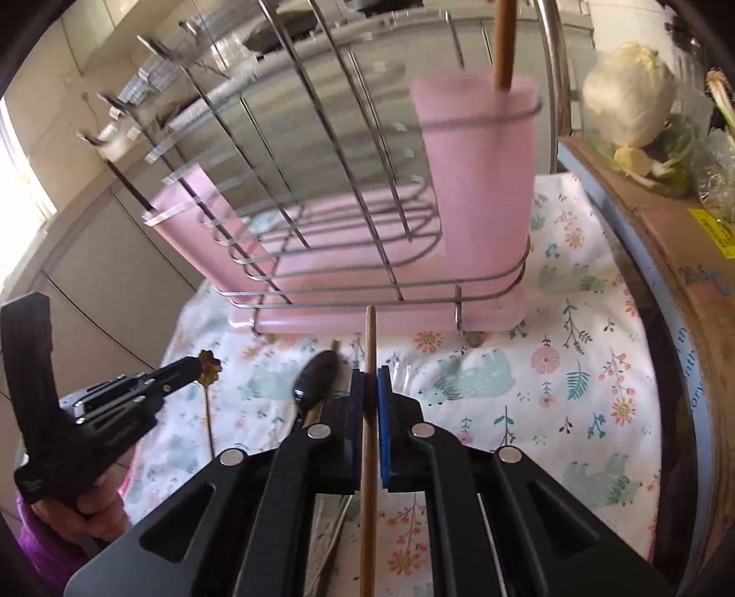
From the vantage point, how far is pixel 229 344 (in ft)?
0.946

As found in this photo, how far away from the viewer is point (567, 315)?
0.596 feet

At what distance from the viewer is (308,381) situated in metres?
0.210

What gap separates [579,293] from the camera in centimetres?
18.4

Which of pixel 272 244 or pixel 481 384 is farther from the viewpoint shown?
pixel 272 244

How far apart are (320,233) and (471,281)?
16.4 cm

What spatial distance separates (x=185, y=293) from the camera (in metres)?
0.917

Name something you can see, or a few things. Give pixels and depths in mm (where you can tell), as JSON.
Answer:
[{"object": "wooden stick", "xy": [369, 441]}, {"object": "thin gold utensil", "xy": [209, 368], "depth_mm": 199}, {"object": "cup", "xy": [482, 184], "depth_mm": 113}]

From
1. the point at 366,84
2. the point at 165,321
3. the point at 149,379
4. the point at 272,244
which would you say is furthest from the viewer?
the point at 165,321

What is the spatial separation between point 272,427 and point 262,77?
3.163 feet

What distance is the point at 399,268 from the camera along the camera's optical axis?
212 millimetres

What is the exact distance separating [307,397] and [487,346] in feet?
0.465

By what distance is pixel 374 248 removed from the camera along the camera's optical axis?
0.776ft

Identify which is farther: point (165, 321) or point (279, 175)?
point (279, 175)

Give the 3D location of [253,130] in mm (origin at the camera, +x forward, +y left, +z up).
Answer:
(800, 406, 610)

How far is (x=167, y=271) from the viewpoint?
2.736 ft

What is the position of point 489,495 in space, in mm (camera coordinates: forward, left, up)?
(61, -34, -55)

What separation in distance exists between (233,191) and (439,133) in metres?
1.173
